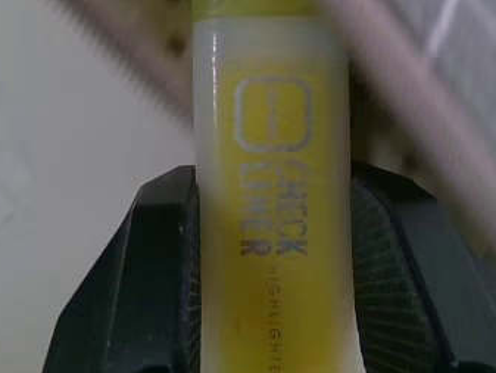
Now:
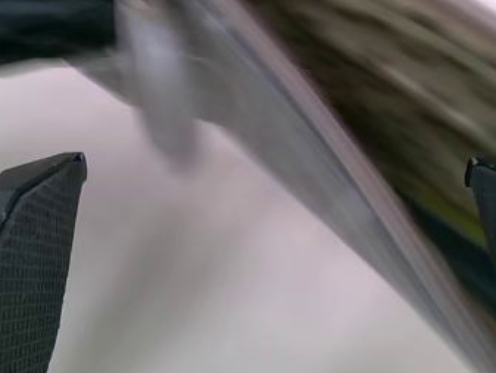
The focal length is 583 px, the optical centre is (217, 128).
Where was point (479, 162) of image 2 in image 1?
on the gripper
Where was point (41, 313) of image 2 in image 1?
on the gripper
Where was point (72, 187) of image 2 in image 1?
on the gripper
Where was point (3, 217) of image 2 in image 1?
on the gripper
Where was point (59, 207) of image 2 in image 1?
on the gripper
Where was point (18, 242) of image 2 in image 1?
on the gripper
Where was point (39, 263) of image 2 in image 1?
on the gripper
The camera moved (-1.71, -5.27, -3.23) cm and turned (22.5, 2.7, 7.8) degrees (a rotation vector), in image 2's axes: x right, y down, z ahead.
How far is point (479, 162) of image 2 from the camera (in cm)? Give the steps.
In image 1: it moves with the camera, so can't triangulate
Estimated depth ~ 9.8 cm
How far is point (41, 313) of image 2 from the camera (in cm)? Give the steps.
In image 1: it moves with the camera, so can't triangulate
Estimated depth ~ 8.1 cm
